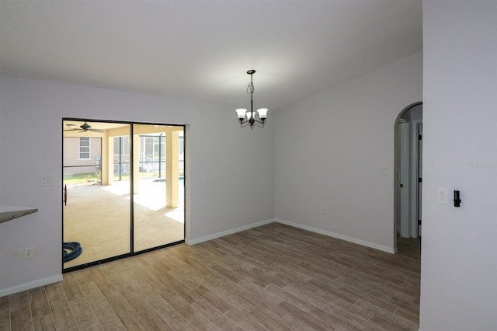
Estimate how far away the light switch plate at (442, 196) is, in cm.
207.0
